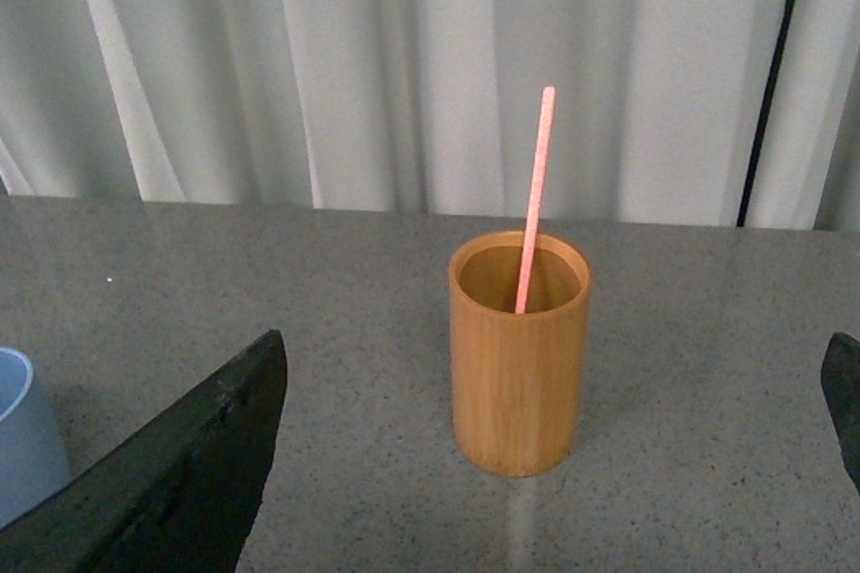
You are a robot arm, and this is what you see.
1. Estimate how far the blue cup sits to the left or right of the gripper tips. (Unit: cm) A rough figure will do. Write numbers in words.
Left twenty-five centimetres
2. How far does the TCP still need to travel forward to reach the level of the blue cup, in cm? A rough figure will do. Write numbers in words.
Fourteen centimetres
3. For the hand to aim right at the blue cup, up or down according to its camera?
Down
